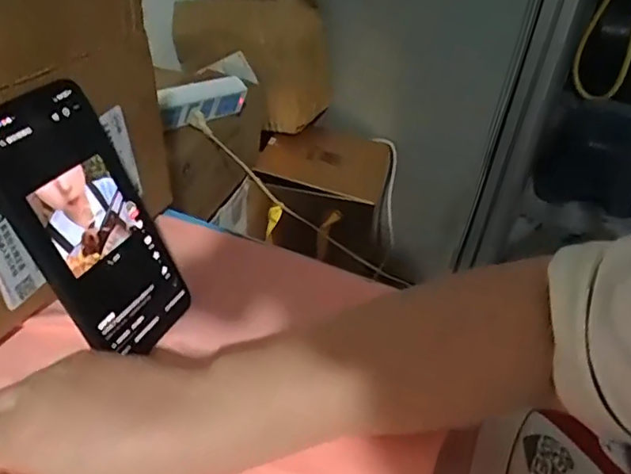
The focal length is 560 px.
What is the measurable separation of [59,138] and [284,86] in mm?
676

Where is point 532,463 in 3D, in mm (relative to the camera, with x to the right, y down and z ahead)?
(158, 165, 408)

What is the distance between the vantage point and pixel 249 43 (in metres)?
0.900

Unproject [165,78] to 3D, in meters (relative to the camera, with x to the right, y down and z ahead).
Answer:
(-0.256, -0.272, 0.949)

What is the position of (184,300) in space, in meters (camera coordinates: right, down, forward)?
(-0.090, 0.043, 0.378)

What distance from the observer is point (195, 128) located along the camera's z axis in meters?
0.716

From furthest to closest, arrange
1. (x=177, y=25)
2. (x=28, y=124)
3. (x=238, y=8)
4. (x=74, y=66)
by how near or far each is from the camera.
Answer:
(x=177, y=25)
(x=238, y=8)
(x=74, y=66)
(x=28, y=124)

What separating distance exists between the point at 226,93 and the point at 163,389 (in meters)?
0.543

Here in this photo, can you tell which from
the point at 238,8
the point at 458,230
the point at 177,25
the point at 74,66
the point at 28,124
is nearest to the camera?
the point at 28,124

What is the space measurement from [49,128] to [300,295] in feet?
0.654

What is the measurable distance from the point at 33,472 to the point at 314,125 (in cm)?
89.3

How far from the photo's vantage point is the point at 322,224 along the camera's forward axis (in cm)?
92.0

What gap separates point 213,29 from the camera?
91.0 centimetres

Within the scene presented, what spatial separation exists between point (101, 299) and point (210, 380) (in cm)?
10.6

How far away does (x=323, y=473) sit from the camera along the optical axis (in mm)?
298

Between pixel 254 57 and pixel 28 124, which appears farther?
pixel 254 57

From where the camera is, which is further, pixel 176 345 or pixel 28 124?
pixel 176 345

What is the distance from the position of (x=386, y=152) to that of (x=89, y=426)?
86.2 cm

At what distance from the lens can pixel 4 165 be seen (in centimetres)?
28.0

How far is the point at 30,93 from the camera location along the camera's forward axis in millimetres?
294

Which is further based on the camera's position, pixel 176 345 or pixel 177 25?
pixel 177 25

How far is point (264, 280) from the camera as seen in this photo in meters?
0.417

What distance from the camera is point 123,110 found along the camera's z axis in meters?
0.379
